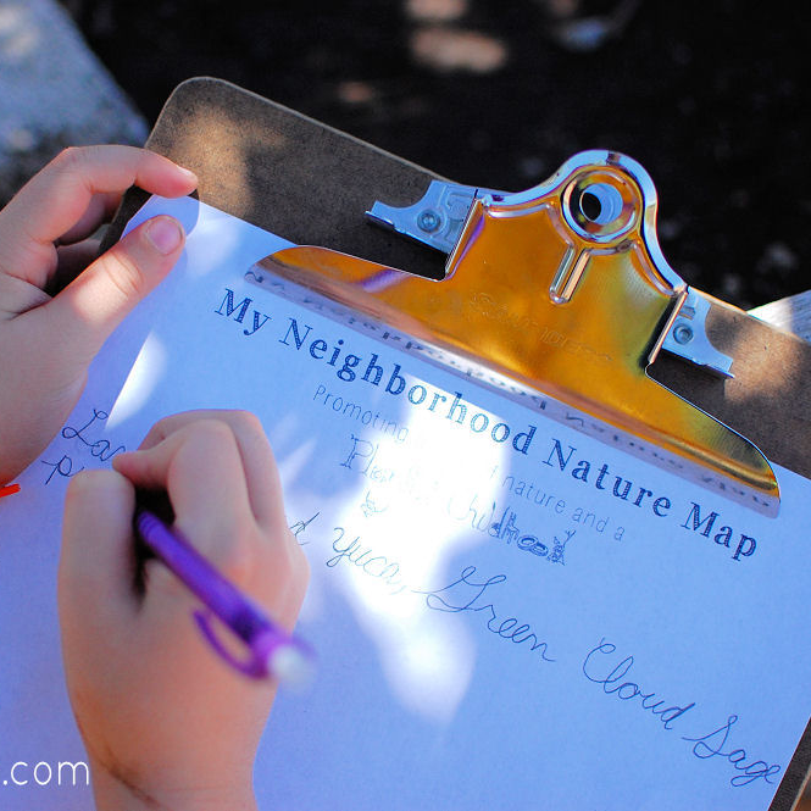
Report the depth value at the pen clip near x=223, y=651. Answer in cm. Digits only. 24.3
Estimate depth: the purple pen. Answer in cm. Digits only. 23.8
i need the depth for the point at x=384, y=483
Answer in cm. Digits only. 34.9
camera to the point at x=95, y=431 distance pls
Answer in cm. Digits only. 35.7
Along the viewing direction, how far away is the point at x=462, y=401 (cm)? Digits only. 35.1
From the pen clip near x=223, y=651, how far is the purple pen near x=227, y=607 (cm)? Digits only. 1.3
What's the distance from my viewpoint to the point at x=512, y=645 (cm)? Digits only. 33.9
